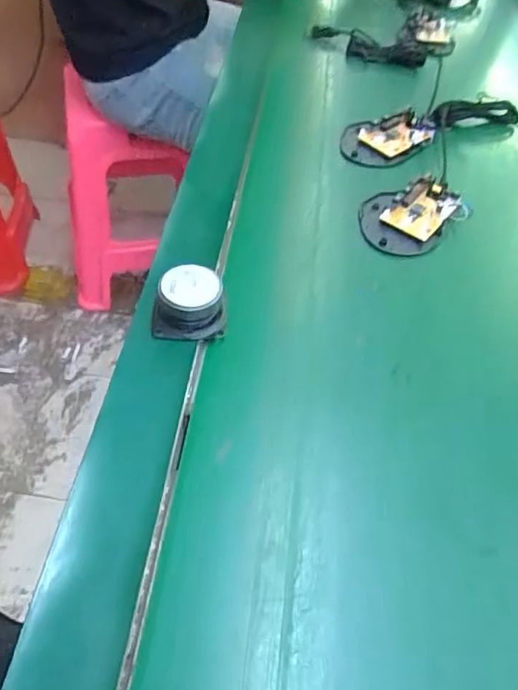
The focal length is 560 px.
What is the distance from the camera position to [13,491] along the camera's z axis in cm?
105.8

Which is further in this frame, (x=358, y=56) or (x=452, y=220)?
(x=358, y=56)

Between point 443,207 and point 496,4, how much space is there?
807 mm

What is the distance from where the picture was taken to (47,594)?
0.275 m

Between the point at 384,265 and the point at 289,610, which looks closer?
the point at 289,610

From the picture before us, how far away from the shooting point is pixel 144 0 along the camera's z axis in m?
0.875

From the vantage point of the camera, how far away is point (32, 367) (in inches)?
48.96

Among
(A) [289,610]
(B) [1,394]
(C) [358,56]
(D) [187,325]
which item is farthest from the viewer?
(B) [1,394]

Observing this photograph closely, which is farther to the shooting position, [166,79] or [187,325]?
[166,79]

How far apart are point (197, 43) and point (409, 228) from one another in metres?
0.679

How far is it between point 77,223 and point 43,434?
1.544 feet

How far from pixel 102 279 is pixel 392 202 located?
3.101 feet

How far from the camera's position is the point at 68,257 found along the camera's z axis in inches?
55.00

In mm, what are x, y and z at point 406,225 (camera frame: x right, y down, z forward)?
(125, -102, 475)

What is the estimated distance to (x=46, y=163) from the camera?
162.0 centimetres

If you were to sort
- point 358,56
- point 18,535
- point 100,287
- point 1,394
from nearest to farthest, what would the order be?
point 358,56 → point 18,535 → point 1,394 → point 100,287

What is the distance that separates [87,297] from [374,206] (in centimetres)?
99.0

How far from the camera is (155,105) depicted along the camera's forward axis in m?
0.971

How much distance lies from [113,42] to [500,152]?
2.143ft

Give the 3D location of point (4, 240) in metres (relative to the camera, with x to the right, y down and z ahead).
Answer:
(-0.612, -0.252, 1.312)

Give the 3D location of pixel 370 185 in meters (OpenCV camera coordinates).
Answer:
(0.102, -0.146, 0.510)

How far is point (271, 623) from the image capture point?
0.282m

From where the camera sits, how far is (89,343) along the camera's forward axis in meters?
1.289
